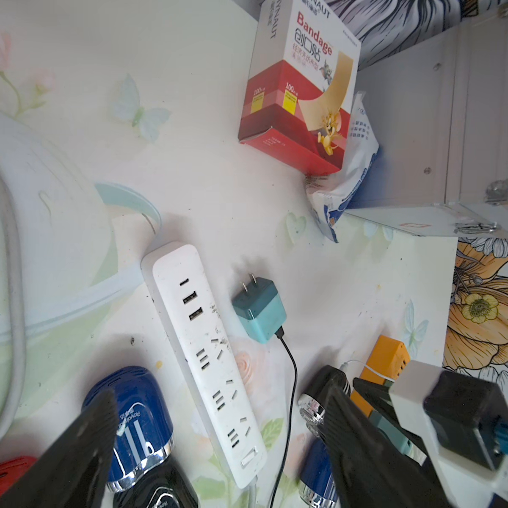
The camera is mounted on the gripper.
To touch the bandage box located at (307, 48), the robot must shift its gripper 8 cm right, 12 cm up and 24 cm forward.
Right now, the white power strip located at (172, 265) is 13 cm from the gripper tips.
The lateral and vertical move bringing the gripper in line with the metal case located at (459, 98) is 21 cm right and 8 cm up.
For alignment with the teal charger, the direction of travel is right.
